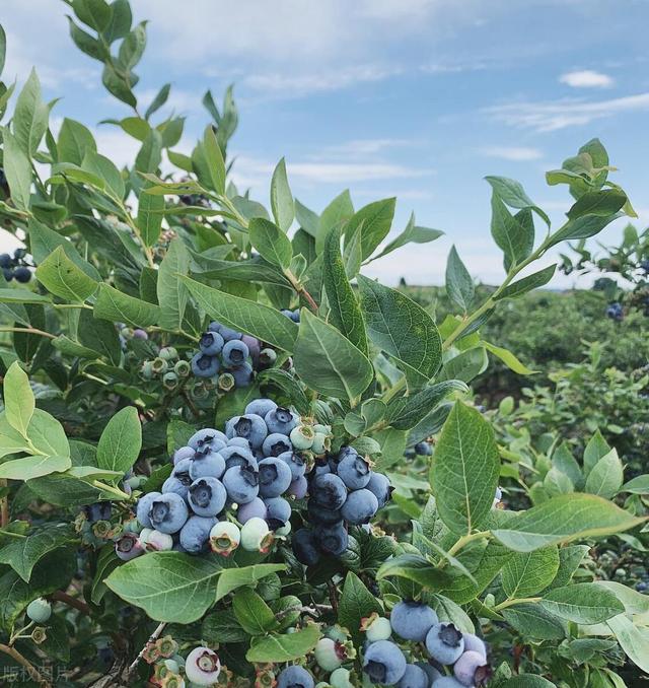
Q1. Estimate the distance from the camera to pixel x=81, y=336.
[A] 32.6 cm
[B] 54.4 cm
A1. B

Q2. Check whether the distance from the camera to pixel x=92, y=512 is below 90 cm.
[A] No
[B] Yes
A2. B

Q3. What's the distance from my viewpoint to the green leaf at x=565, y=523?
[A] 34.3 cm
[B] 19.0 cm
A3. A

Q4. I need to know: is the twig at x=143, y=649 over 30 cm from the camera?
[A] Yes
[B] No
A4. A

Q5. At what distance from the camera does the blueberry at x=412, y=620 appear?
[A] 21.1 cm
[B] 37.8 cm
[C] 67.9 cm
[D] 121.8 cm
A5. B

Q6. The blueberry cluster at x=229, y=486 is less than 90 cm from camera, true?
[A] Yes
[B] No
A6. A

Q7. Please report the distance between the lens and pixel x=234, y=518.
[A] 14.3 cm
[B] 23.5 cm
[C] 38.7 cm
A7. C

Q8. Depth reading at pixel x=191, y=482?
[A] 39.0 cm
[B] 25.6 cm
[C] 90.8 cm
[D] 59.5 cm
A8. A

